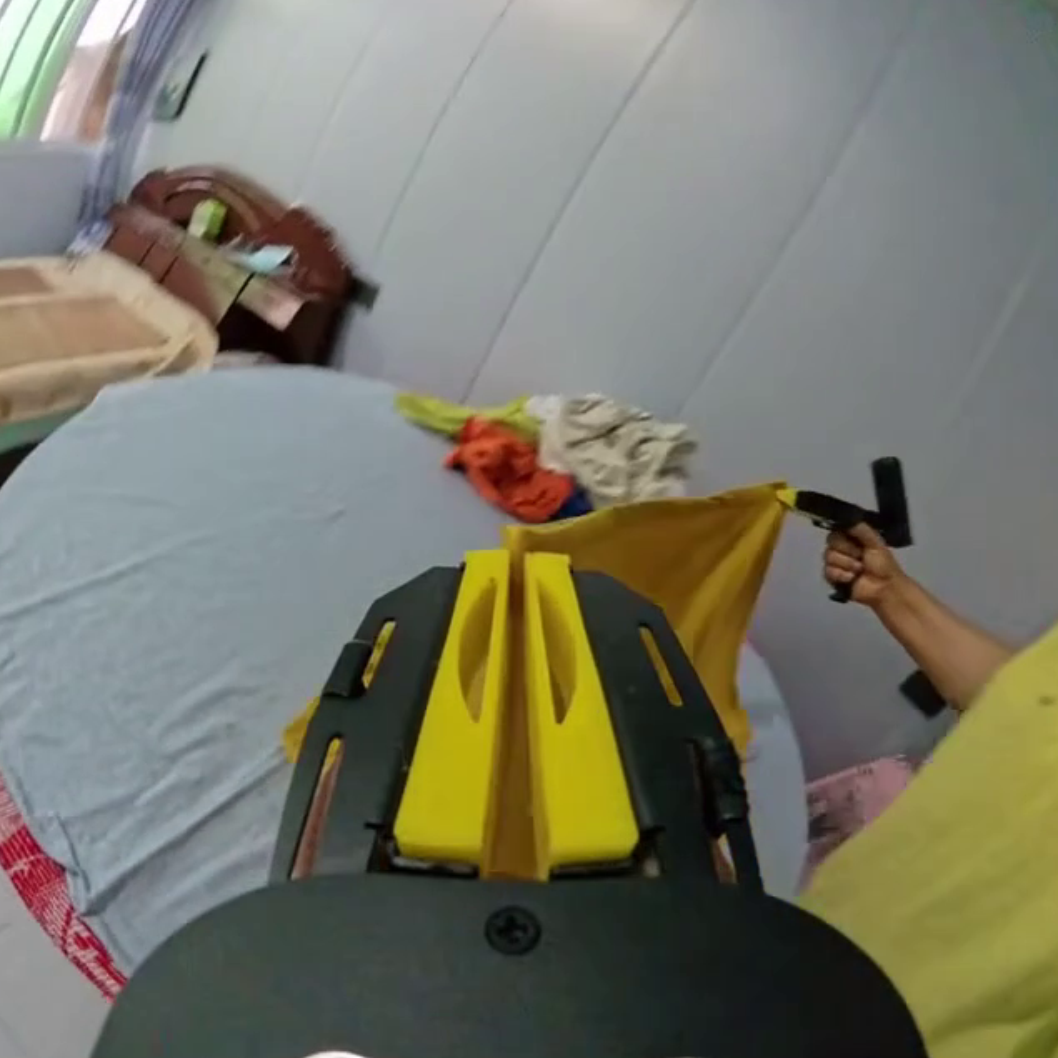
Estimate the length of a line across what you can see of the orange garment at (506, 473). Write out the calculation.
Physical size ~ 16.1 cm
Opposite edges: (485, 498), (532, 445)
Apparent size = sqrt((532 - 485)**2 + (498 - 445)**2) = 71 px
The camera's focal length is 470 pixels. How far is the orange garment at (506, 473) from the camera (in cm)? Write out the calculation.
Depth = focal length * physical size / apparent size = 470 * 16.1 / 71 = 106.6 cm
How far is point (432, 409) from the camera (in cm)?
119.4
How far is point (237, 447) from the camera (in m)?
0.733
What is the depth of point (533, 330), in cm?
140.8
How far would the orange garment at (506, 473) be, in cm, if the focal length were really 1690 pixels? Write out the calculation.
Depth = focal length * physical size / apparent size = 1690 * 16.1 / 71 = 383.2 cm
